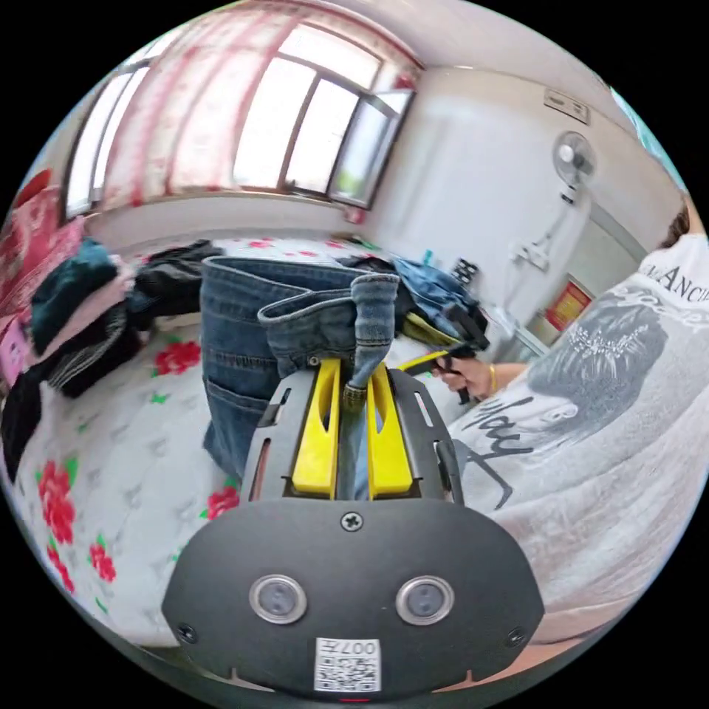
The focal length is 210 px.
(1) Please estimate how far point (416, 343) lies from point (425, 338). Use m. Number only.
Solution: 0.038
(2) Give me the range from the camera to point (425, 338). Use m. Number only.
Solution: 0.722
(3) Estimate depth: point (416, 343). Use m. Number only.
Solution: 0.720
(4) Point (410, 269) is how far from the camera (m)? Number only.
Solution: 0.876
